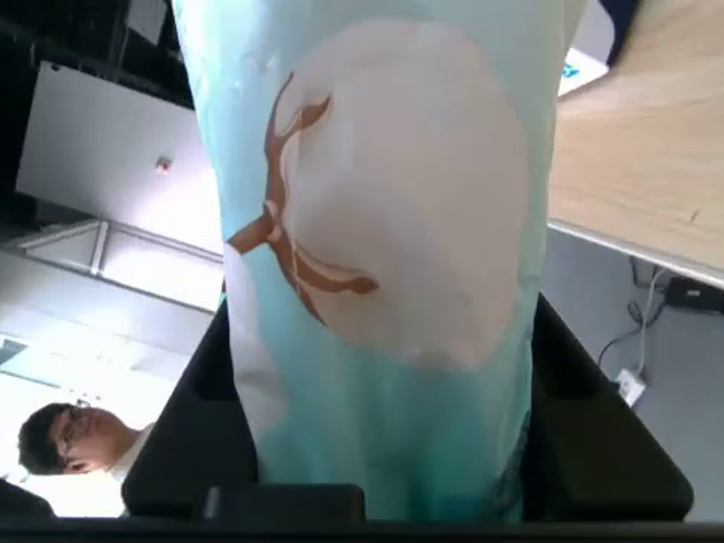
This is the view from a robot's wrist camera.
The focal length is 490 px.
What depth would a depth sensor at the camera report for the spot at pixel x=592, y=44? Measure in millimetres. Maybe 335 mm.
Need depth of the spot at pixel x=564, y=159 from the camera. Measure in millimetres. 382 mm from the camera.
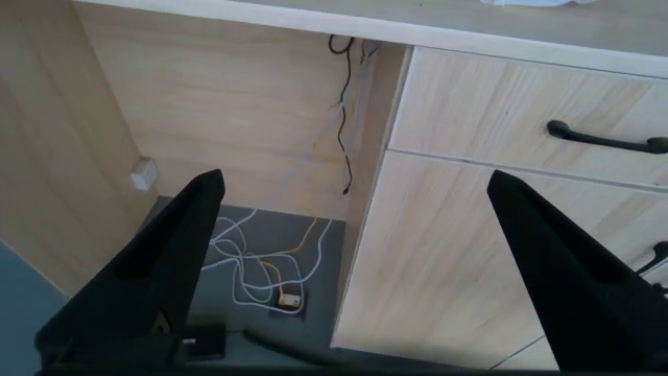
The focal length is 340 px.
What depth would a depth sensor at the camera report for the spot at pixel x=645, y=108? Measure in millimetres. Maybe 333 mm.
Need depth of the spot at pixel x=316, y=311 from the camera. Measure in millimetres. 1097 mm from the camera.
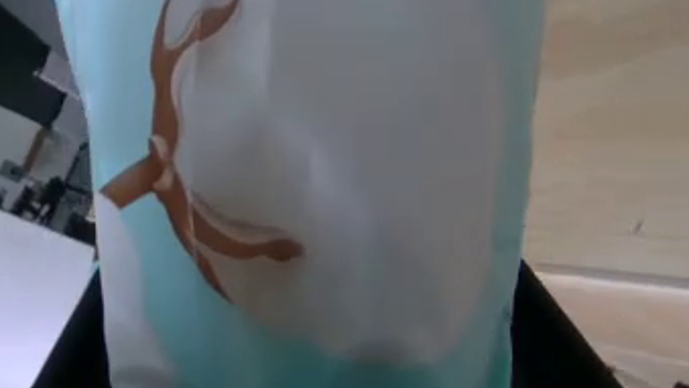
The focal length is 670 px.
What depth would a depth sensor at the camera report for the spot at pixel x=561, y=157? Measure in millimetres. Maybe 338 mm.
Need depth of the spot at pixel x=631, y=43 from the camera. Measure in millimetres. 331 mm from the camera.
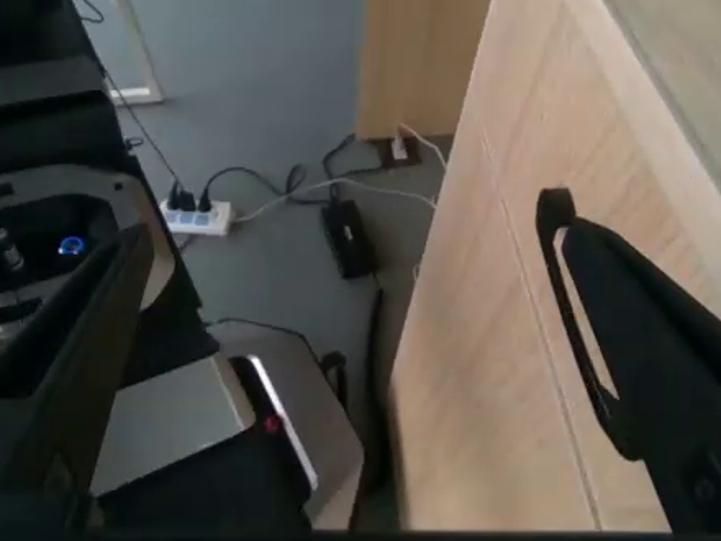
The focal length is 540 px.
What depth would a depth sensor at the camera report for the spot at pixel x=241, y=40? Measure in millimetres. Maybe 1685 mm.
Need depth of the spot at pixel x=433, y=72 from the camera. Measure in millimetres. 1368 mm from the camera.
